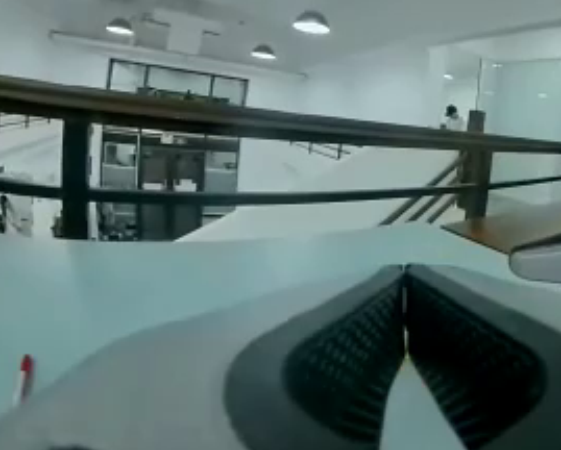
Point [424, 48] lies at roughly 3.49 m from the camera.
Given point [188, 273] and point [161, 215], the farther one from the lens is point [161, 215].
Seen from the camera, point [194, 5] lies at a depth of 5.41 m.
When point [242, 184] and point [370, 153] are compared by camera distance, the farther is point [242, 184].
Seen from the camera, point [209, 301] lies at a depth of 0.50 m.
